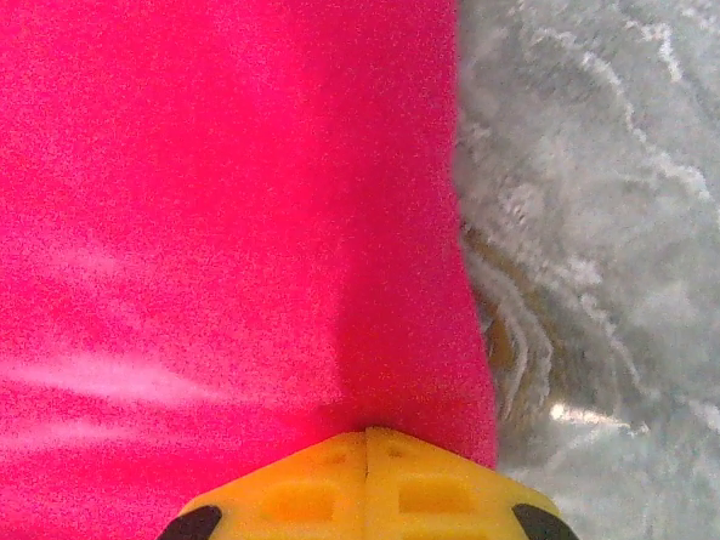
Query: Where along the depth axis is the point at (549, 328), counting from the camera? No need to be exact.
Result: around 3 inches
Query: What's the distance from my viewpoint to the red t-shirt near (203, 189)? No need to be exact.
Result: around 3 inches
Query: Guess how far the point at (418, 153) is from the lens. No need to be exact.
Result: around 3 inches
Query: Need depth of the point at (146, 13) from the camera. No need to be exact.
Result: around 3 inches
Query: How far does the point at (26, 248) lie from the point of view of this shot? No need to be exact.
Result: around 4 inches
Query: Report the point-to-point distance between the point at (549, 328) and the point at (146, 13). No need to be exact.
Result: around 3 inches
